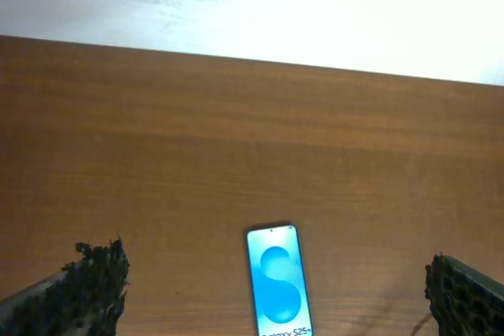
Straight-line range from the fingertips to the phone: 39.5 centimetres.
